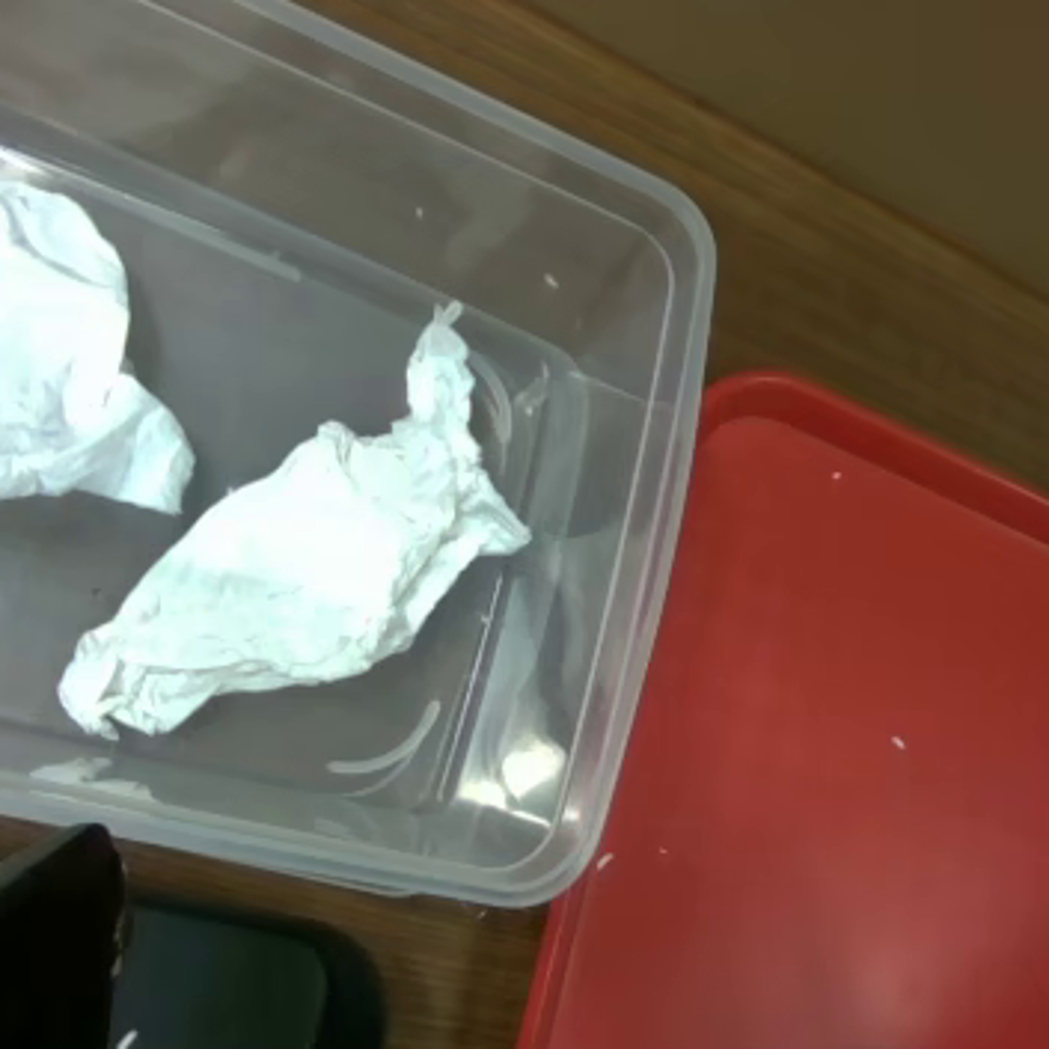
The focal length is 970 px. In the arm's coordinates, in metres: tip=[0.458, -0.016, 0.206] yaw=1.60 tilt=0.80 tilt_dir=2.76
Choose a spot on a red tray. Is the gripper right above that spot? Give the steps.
Red tray: pixel (946, 679)
Going straight down, the gripper lands at: (327, 817)
Gap right in the image ≈ 0.238 m
Gap up in the image ≈ 0.052 m
Image right, in the arm's axes = (cos(yaw), sin(yaw)) = (cos(1.60), sin(1.60)) = (-0.029, 1.000)
Image up, in the arm's axes = (-sin(yaw), cos(yaw)) = (-1.000, -0.029)
Move = gap right × image right + gap up × image up = 0.238 × (-0.029, 1.000) + 0.052 × (-1.000, -0.029) = (-0.059, 0.236) m
New position = tip + move = (0.458, -0.016) + (-0.059, 0.236) = (0.399, 0.220) m
Distance to move = √((-0.059)² + 0.236²) = 0.243 m
Lined up (within 0.02 m)? 0.243 ≥ 0.02, so no
